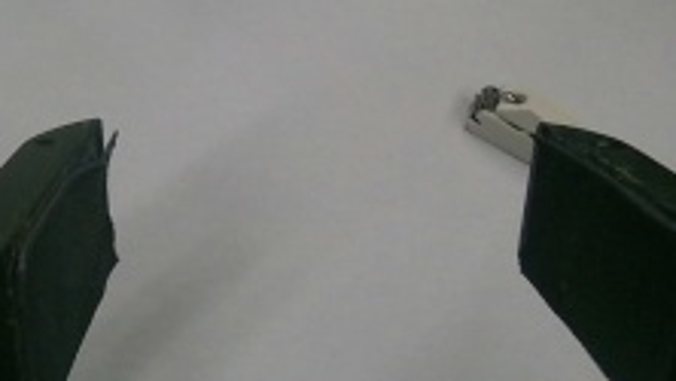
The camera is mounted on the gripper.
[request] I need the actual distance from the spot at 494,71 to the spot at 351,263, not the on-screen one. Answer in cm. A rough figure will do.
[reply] 9 cm
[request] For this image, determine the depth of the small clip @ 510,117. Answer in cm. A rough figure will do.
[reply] 20 cm
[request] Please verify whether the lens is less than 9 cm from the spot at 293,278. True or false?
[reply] false
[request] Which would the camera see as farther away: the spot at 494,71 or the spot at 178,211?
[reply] the spot at 494,71
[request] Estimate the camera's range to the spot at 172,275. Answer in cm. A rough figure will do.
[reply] 15 cm
